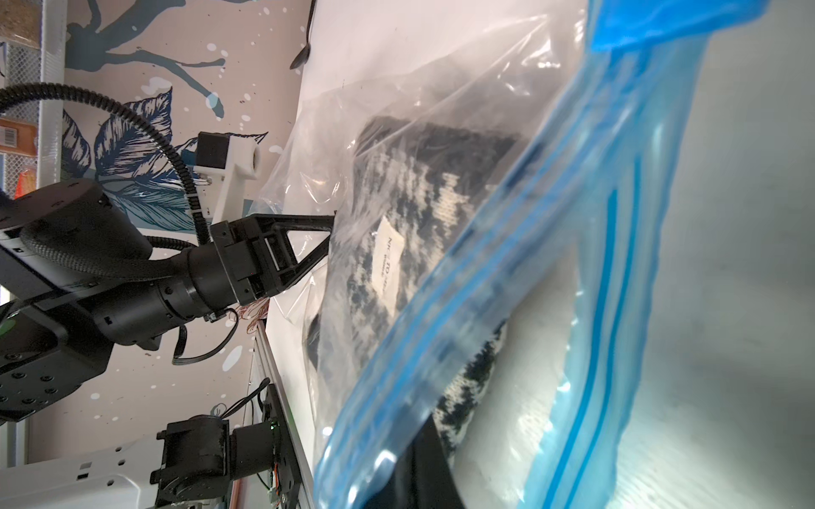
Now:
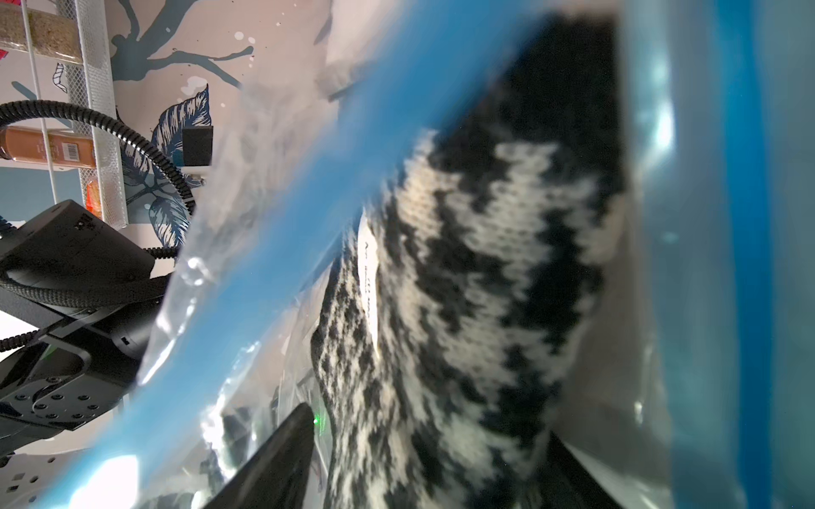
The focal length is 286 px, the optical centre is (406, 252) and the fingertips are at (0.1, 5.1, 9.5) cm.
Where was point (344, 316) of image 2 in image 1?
[351, 300]
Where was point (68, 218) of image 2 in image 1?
[94, 194]
